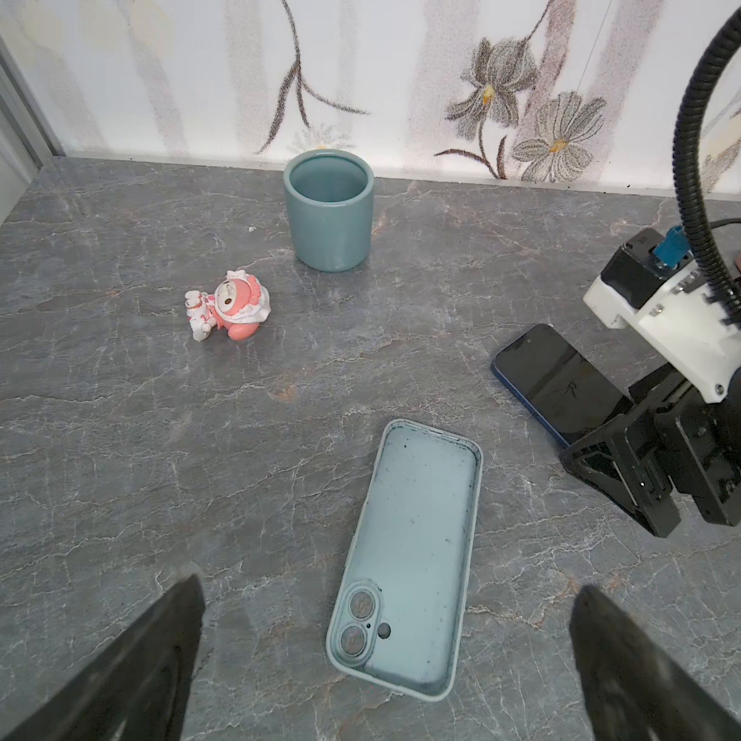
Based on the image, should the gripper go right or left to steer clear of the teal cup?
Right
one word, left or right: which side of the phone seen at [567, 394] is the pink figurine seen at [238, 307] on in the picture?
Left
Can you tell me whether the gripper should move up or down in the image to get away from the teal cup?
Down
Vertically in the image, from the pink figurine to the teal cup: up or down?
Up
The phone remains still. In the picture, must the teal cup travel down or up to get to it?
Down
